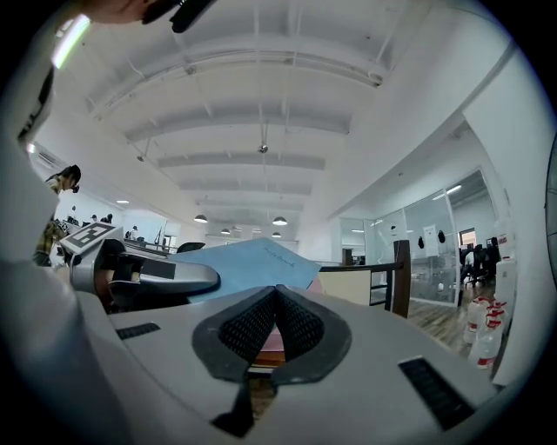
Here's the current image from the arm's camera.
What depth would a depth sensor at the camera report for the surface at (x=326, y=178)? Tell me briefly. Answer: I'd say 3.51 m.
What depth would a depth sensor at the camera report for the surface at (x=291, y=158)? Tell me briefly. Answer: I'd say 3.47 m.
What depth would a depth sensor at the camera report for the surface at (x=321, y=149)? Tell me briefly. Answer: I'd say 3.01 m.
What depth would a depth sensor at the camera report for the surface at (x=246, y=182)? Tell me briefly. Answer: I'd say 4.67 m.
